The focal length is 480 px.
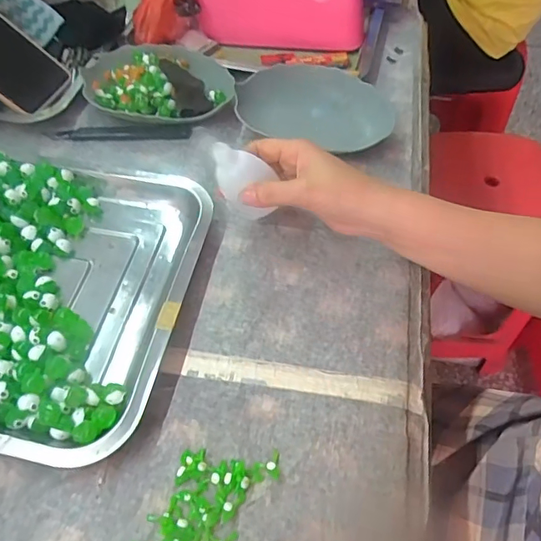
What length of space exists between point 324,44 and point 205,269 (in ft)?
1.136

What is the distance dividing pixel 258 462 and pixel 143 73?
0.409 m

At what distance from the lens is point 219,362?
1.209 feet

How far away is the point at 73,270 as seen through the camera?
1.369 feet

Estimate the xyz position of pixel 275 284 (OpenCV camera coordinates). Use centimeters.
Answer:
(0.5, 1.2, 40.8)

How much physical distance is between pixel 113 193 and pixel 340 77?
271mm

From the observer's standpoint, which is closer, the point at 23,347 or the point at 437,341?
the point at 23,347

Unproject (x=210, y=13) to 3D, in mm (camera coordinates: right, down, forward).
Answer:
(-72, -311, 576)

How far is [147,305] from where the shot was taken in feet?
1.297

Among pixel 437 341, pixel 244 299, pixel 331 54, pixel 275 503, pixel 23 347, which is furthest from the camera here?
pixel 437 341

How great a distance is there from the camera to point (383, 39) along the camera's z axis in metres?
0.596

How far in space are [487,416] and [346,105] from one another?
0.344 metres

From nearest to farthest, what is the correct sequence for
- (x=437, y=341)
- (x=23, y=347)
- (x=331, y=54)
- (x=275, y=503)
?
1. (x=275, y=503)
2. (x=23, y=347)
3. (x=331, y=54)
4. (x=437, y=341)

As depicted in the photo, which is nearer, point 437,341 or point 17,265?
point 17,265

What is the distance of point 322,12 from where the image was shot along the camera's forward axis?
55.7 centimetres

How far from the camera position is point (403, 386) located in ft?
1.174

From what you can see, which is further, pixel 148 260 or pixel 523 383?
pixel 523 383

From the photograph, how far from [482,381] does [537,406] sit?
743 mm

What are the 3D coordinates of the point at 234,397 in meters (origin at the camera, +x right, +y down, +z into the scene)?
(-0.027, 0.095, 0.354)

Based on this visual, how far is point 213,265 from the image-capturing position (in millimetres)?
423

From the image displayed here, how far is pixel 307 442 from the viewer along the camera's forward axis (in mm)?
333

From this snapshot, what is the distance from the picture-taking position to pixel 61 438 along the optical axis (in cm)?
32.0

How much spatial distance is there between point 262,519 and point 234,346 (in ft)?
0.408
